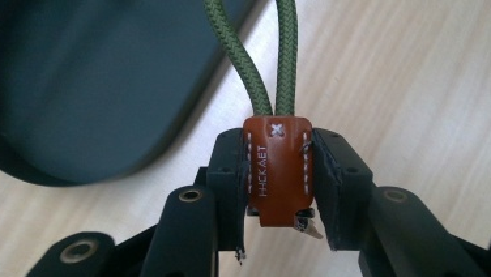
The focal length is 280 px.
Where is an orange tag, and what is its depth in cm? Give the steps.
Position in the image: (277, 135)
Endpoints: (277, 117), (280, 225)
Apparent size = √((280 - 277)² + (225 - 117)²) = 108 px
True size ≈ 3.8 cm
Depth = focal length × true size / apparent size = 280 × 3.8 / 108 = 9.9 cm
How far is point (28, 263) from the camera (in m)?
0.203
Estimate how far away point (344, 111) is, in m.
0.204
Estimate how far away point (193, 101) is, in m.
0.195
